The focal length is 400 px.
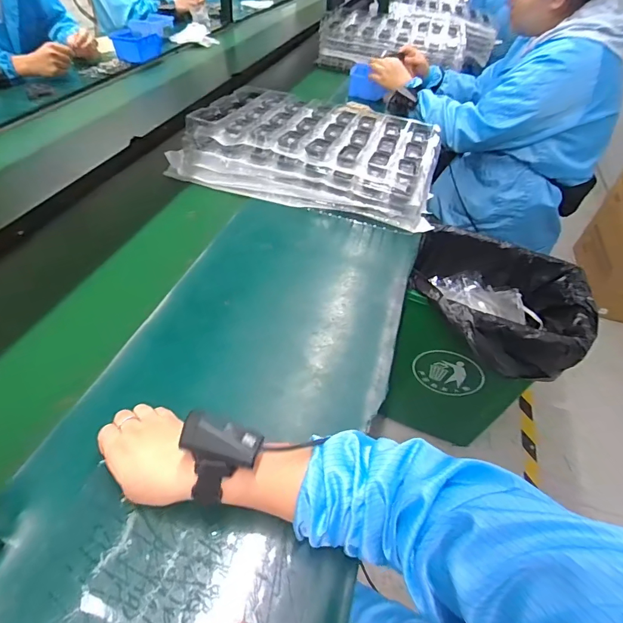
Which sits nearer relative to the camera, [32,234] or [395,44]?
[32,234]

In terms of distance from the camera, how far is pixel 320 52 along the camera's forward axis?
143.3 cm

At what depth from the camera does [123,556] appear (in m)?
0.36

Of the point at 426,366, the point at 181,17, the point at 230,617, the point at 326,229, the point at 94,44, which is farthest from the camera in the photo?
the point at 181,17

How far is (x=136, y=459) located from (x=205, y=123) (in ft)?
2.28

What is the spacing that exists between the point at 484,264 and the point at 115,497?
3.236 ft

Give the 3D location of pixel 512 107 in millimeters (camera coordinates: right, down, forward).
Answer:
(485, -491, 958)

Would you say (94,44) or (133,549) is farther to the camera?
(94,44)

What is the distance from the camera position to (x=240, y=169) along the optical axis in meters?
0.81

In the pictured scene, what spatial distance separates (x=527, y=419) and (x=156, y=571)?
1211 millimetres

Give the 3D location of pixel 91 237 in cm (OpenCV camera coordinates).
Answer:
(-42.4, -14.3, 76.7)

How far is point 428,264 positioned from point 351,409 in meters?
0.75

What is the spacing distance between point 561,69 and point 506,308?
57.3 centimetres

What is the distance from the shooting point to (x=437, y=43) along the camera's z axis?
140.0 cm

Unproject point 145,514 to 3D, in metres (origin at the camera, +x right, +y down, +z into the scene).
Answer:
(-0.162, 0.198, 0.388)

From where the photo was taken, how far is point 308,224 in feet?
2.54

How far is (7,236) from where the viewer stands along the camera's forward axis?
662mm

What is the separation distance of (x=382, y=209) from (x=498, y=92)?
54.6cm

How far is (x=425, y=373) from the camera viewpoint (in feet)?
3.34

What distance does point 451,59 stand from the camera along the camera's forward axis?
135.9 centimetres

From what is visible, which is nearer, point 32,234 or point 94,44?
point 32,234

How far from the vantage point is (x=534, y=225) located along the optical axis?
118.9 cm

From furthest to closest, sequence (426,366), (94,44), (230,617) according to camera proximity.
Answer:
(94,44) > (426,366) > (230,617)
